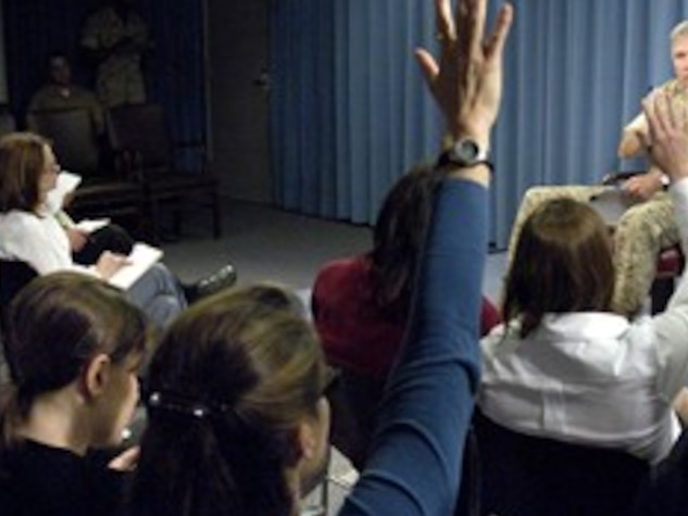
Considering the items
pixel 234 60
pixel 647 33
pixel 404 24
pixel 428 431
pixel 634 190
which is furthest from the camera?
pixel 234 60

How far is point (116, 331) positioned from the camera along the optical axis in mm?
1761

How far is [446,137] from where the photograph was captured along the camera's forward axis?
1182 mm

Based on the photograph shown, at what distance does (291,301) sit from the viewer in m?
1.14

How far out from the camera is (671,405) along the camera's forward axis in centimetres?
206

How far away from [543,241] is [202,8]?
7580mm

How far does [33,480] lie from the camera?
1498mm

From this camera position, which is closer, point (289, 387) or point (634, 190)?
point (289, 387)

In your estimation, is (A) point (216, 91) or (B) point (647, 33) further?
(A) point (216, 91)

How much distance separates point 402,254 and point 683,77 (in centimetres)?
270

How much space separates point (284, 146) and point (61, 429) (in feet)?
22.9

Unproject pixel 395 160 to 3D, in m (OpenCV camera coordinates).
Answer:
(0.33, -0.62, 7.67)

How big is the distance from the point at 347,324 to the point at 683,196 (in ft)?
2.39

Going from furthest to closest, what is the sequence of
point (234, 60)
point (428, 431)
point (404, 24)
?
point (234, 60), point (404, 24), point (428, 431)

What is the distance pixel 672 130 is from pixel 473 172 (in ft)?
2.81

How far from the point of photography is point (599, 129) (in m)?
6.31

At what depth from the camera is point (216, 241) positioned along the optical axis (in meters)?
7.60

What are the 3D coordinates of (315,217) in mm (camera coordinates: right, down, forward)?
(-192, -277, 8347)

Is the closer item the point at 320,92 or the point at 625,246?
the point at 625,246

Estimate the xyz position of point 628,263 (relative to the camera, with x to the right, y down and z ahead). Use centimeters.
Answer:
(104, 2, 435)

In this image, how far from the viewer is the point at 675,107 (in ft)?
6.38

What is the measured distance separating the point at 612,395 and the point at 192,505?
3.89 feet

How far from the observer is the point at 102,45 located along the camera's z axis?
9257 millimetres
